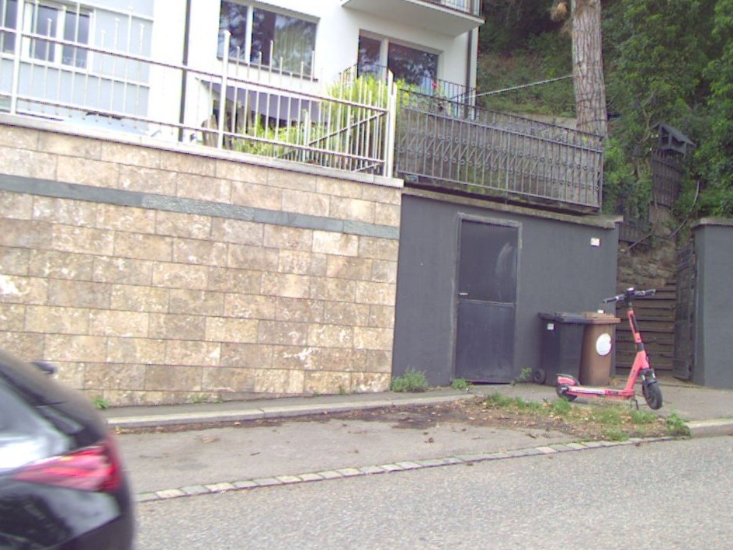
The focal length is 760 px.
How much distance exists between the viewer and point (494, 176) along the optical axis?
10322 mm

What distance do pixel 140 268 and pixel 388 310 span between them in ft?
9.94

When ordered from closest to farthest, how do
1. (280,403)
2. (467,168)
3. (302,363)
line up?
(280,403), (302,363), (467,168)

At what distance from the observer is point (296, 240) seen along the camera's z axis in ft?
27.9

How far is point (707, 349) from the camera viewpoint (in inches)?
424

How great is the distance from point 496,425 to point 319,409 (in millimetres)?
1767

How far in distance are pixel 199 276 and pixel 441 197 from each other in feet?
10.8

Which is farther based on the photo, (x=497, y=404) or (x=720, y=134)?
(x=720, y=134)

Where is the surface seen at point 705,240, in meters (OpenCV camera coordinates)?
(4.58, -0.45, 10.92)

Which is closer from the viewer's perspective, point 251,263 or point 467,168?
point 251,263

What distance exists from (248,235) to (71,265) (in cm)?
188

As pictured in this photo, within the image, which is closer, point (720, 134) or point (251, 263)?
point (251, 263)

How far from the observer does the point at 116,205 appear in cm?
743

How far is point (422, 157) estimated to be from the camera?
9.78 m

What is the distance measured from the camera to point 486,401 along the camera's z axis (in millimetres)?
8622

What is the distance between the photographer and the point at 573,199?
11048 millimetres

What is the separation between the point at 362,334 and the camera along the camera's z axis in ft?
29.4

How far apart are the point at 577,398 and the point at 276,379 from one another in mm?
3341

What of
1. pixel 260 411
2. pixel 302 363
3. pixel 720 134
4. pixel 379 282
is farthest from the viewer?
pixel 720 134

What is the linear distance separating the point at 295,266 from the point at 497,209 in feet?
10.1

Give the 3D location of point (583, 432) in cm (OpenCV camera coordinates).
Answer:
(200, 141, 732)

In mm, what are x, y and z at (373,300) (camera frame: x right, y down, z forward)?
(71, 282, 9038)

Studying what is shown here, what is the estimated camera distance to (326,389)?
28.3 ft
